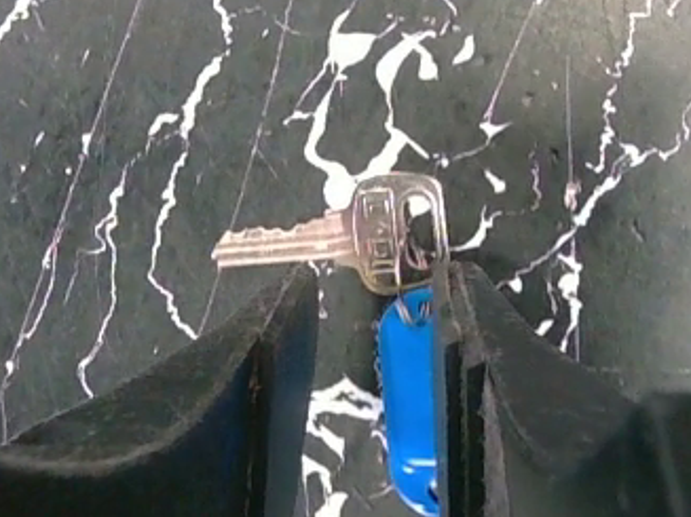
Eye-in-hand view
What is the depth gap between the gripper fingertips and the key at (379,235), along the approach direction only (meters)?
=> Roughly 0.018 meters.
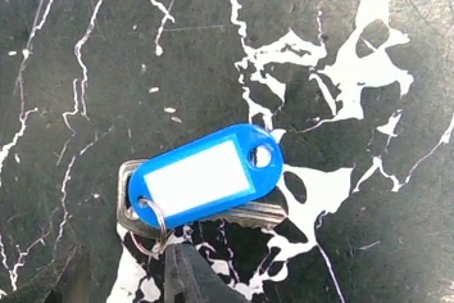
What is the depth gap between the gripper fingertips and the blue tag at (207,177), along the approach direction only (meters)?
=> Roughly 0.015 meters.
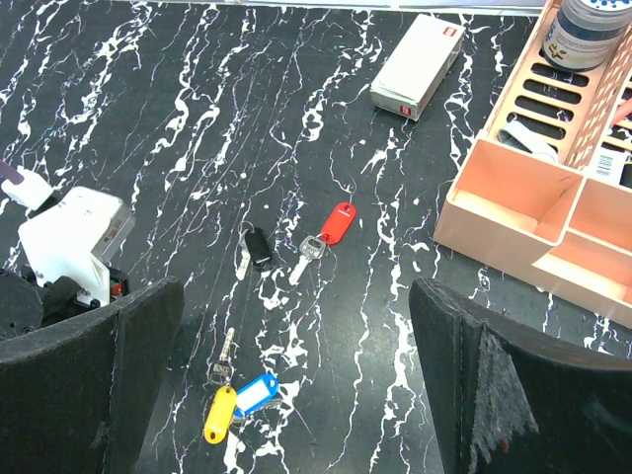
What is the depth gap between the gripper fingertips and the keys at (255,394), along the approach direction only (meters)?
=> Roughly 0.033 meters.
